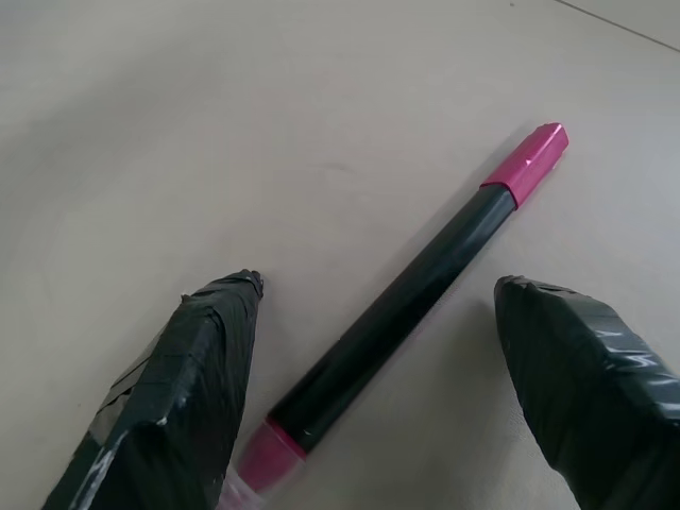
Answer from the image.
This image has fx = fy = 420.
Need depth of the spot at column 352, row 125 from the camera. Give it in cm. Depth: 13.0cm.
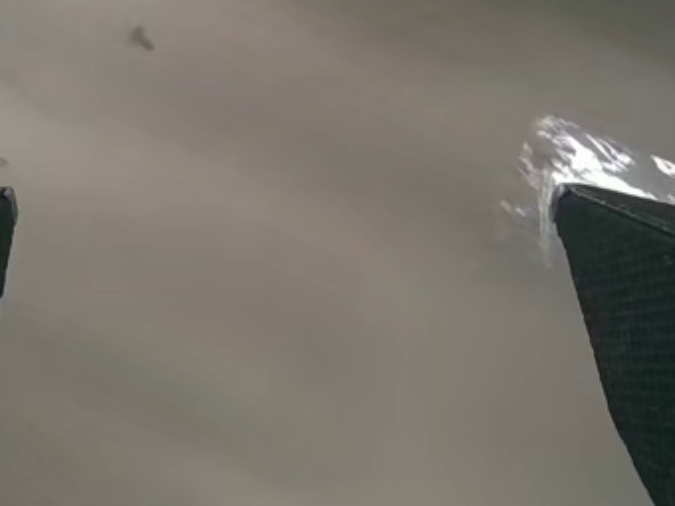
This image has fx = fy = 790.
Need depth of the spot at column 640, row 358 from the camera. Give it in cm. Depth: 8.7cm.
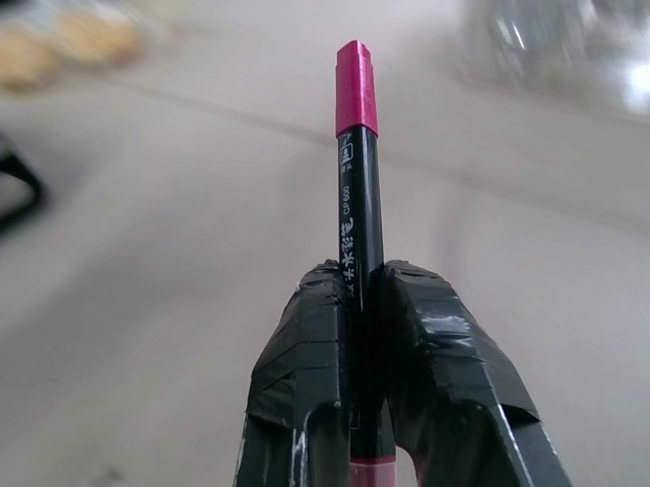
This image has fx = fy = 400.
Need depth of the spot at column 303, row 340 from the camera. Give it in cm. Depth: 6.4cm.
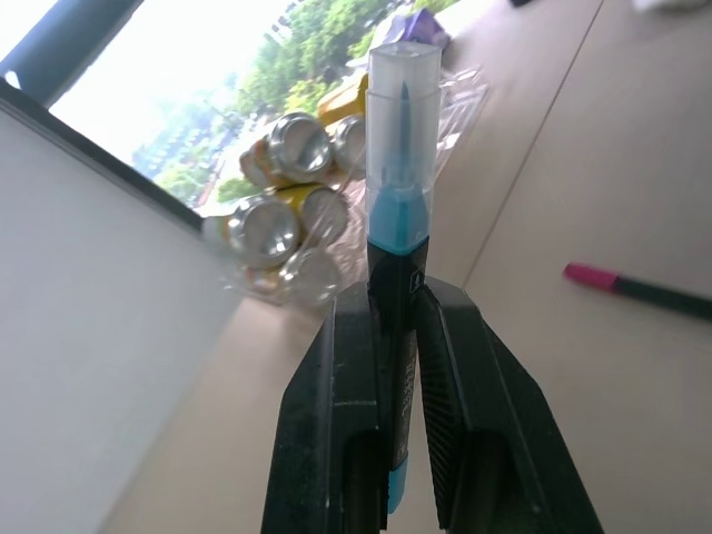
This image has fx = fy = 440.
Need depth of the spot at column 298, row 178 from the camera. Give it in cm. Depth: 37.8cm.
